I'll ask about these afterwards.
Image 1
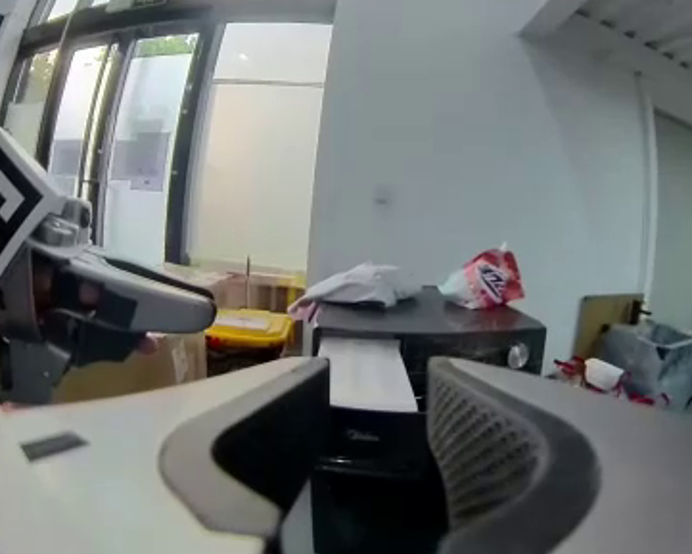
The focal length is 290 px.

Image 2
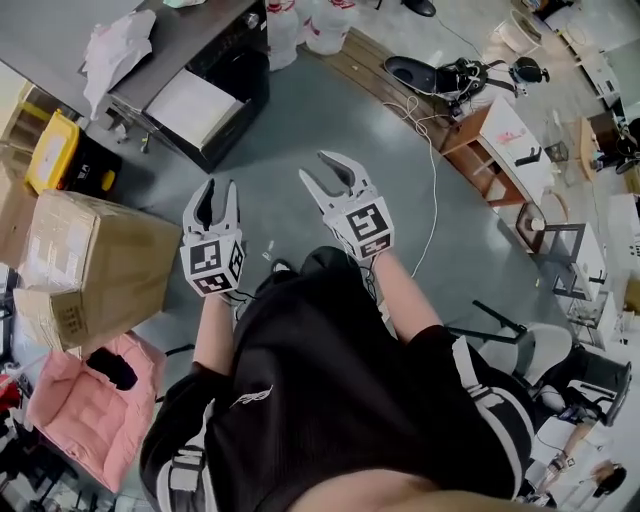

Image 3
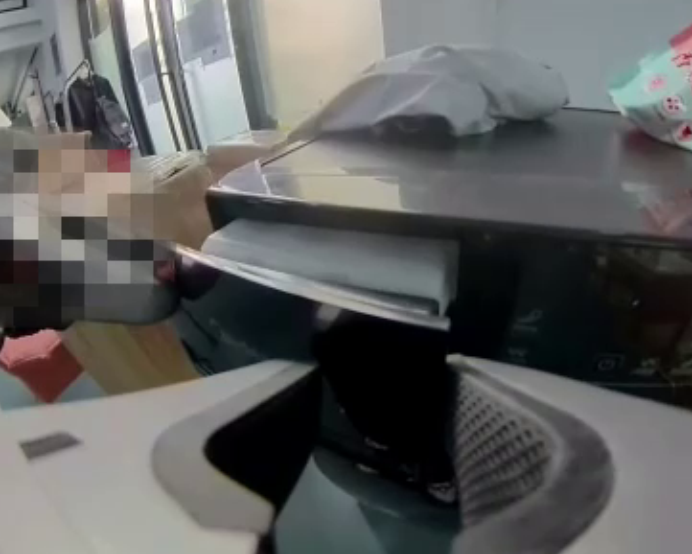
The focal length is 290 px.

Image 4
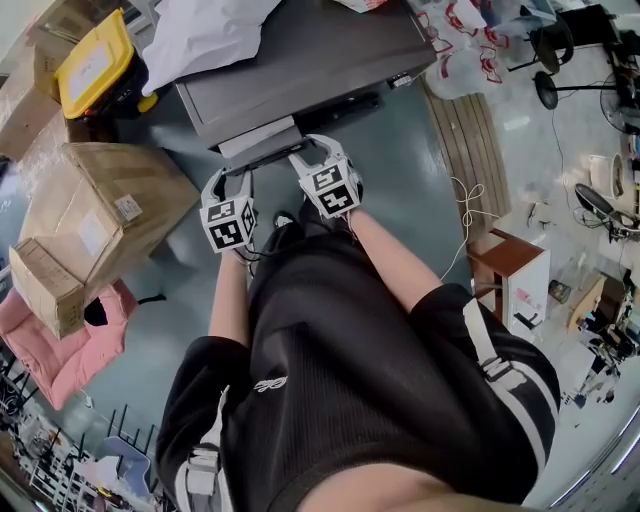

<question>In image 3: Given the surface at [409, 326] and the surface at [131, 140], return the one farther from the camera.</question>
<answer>The surface at [131, 140] is the farther one.</answer>
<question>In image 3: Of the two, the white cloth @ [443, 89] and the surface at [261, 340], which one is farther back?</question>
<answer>The white cloth @ [443, 89] is the more distant one.</answer>
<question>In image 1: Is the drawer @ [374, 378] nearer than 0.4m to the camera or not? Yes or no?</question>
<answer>no</answer>
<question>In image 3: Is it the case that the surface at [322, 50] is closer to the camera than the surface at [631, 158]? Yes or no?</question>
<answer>no</answer>
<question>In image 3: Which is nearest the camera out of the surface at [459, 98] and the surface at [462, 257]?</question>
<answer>Going with the surface at [462, 257].</answer>
